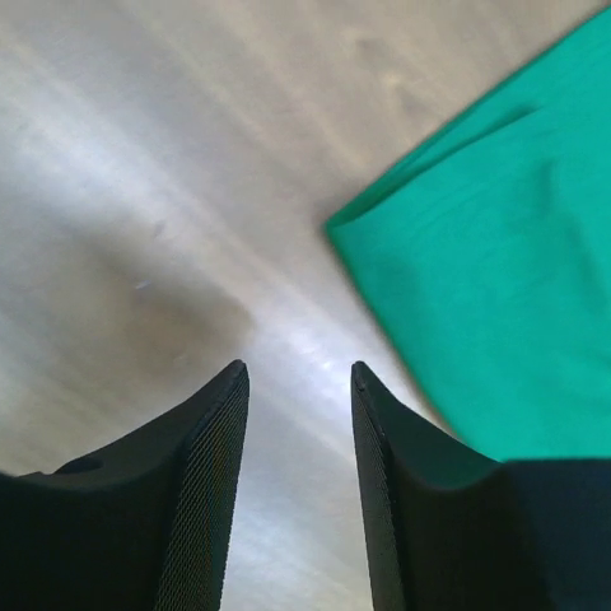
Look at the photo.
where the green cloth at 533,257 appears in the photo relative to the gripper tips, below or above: above
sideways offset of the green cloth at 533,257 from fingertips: right 11.2cm
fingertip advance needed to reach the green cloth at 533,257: 9.4cm
